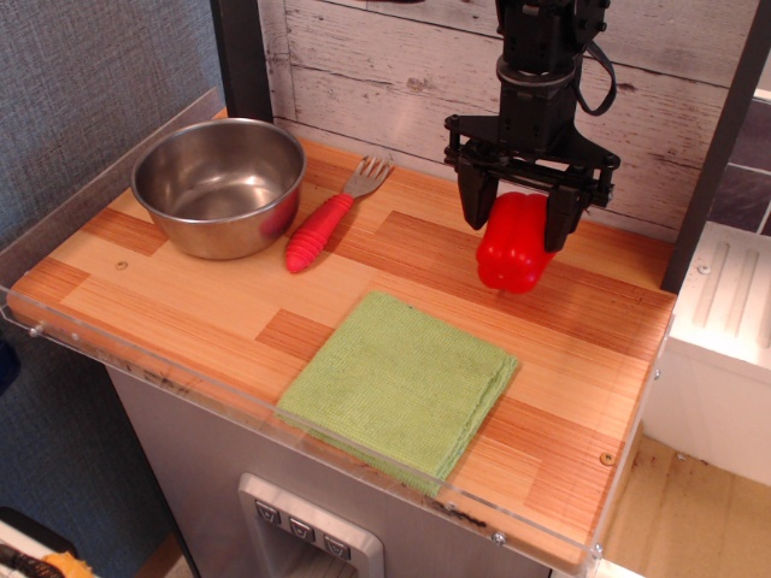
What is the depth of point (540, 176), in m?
0.415
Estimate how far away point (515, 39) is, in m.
0.363
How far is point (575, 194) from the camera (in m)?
0.399
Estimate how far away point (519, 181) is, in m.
0.425
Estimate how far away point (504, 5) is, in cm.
36.7
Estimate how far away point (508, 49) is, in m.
0.369
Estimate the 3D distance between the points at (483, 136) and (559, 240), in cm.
7.5
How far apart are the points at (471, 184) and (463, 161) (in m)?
0.016
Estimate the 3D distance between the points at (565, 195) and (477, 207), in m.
0.060
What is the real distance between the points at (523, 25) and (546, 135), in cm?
6.0
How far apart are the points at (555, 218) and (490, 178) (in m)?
0.054
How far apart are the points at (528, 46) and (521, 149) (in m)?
0.060
